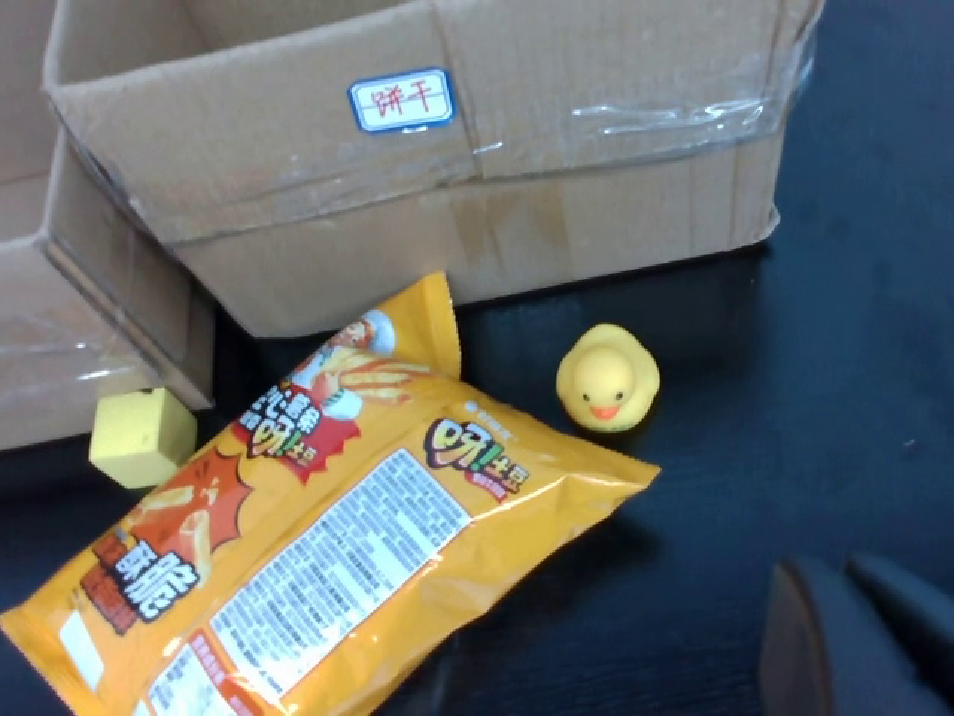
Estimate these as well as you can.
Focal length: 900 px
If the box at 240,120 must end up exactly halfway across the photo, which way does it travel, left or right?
Right.

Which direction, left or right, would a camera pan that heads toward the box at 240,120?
Left.

